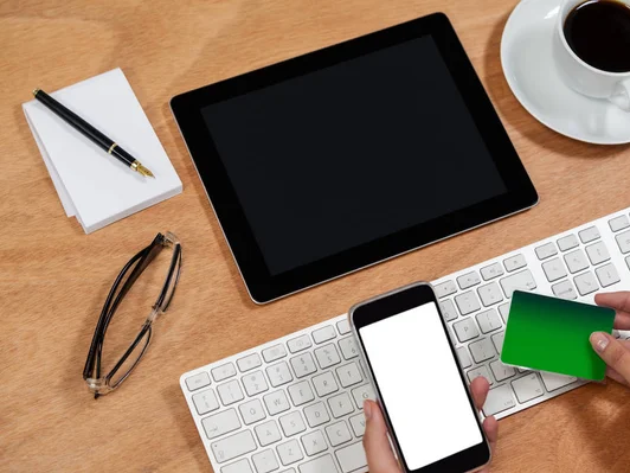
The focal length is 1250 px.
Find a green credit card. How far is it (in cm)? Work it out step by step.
Location: (554, 336)
Edges: (506, 326), (610, 332)
Apparent size = √((610 − 506)² + (332 − 326)²) = 104 px
Physical size ≈ 7.9 cm
Distance from the camera = focal length × physical size / apparent size = 1250 × 7.9 / 104 = 95.0 cm
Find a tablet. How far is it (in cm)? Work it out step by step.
Location: (352, 155)
Edges: (206, 187), (501, 127)
Apparent size = √((501 − 206)² + (187 − 127)²) = 301 px
Physical size ≈ 24.0 cm
Distance from the camera = focal length × physical size / apparent size = 1250 × 24.0 / 301 = 99.7 cm
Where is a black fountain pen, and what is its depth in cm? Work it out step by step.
Location: (91, 133)
Edges: (33, 91), (154, 177)
Apparent size = √((154 − 33)² + (177 − 91)²) = 148 px
Physical size ≈ 11.6 cm
Distance from the camera = focal length × physical size / apparent size = 1250 × 11.6 / 148 = 98.0 cm
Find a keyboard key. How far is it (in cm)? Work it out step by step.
Location: (233, 446)
Edges: (213, 453), (254, 439)
Apparent size = √((254 − 213)² + (453 − 439)²) = 43 px
Physical size ≈ 3.2 cm
Distance from the camera = focal length × physical size / apparent size = 1250 × 3.2 / 43 = 93.0 cm
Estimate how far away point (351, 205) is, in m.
0.982
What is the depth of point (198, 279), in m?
0.984
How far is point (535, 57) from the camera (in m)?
1.033
